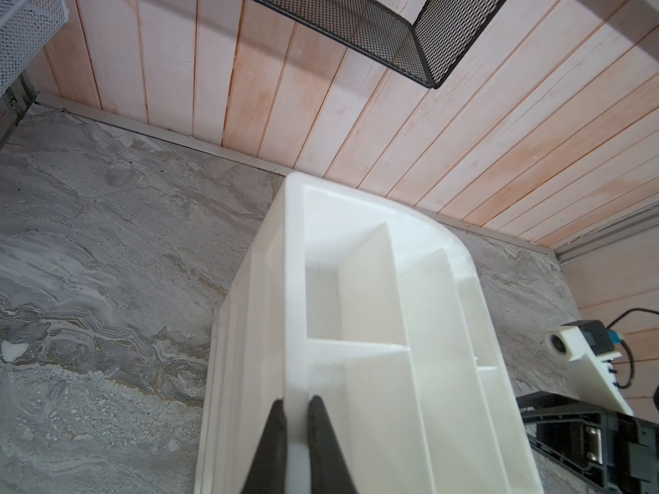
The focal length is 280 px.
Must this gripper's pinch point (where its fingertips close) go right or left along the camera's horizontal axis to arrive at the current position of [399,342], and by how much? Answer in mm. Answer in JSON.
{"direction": "right", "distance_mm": 48}

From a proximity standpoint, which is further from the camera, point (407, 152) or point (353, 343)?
point (407, 152)

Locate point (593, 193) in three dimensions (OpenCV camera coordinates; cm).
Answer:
(53.1, -10.2, 63.3)

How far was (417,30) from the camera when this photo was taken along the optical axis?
0.312 m

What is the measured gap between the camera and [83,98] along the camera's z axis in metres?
0.385

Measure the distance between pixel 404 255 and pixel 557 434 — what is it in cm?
26.6

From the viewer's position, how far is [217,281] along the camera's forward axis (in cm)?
35.2

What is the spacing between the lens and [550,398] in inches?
13.01

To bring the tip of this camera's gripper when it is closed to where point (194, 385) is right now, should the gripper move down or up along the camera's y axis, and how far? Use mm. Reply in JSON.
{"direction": "down", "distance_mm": 93}

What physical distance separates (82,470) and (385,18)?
1.630ft

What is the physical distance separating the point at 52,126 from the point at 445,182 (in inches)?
25.71

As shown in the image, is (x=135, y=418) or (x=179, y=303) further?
(x=179, y=303)

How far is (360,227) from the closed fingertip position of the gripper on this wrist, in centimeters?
10.8

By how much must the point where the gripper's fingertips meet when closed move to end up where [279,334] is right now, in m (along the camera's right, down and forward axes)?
(-0.008, -0.021, 0.009)

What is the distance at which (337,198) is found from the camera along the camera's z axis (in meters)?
0.153

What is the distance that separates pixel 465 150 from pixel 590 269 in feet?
1.623

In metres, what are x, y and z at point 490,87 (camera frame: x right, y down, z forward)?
(0.231, -0.218, 0.438)

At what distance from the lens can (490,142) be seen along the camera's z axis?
0.515 metres

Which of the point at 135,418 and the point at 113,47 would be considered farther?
the point at 113,47

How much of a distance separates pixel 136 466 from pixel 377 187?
53.9cm

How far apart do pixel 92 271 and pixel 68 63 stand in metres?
0.285

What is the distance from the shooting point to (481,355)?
18.6cm

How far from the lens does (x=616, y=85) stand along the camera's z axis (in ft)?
1.484

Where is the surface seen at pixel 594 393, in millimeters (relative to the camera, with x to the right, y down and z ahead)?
(258, 135, 302)

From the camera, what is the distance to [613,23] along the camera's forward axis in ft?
1.267

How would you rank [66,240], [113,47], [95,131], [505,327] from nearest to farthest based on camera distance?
[66,240]
[113,47]
[95,131]
[505,327]

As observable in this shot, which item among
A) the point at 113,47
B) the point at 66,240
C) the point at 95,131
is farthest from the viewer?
the point at 95,131
